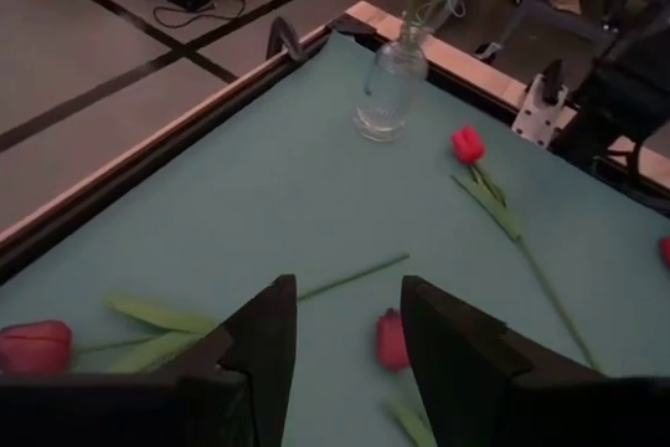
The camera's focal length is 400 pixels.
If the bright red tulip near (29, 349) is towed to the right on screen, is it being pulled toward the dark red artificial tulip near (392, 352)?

Yes

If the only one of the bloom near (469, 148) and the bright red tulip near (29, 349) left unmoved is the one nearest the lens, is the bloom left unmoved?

No

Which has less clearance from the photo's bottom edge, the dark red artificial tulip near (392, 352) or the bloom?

The dark red artificial tulip

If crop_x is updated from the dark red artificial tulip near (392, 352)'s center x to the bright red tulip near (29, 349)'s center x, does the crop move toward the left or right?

Left

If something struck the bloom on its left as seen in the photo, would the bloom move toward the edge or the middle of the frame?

The edge

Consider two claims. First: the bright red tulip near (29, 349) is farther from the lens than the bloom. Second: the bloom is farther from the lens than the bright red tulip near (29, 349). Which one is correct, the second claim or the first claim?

The second claim

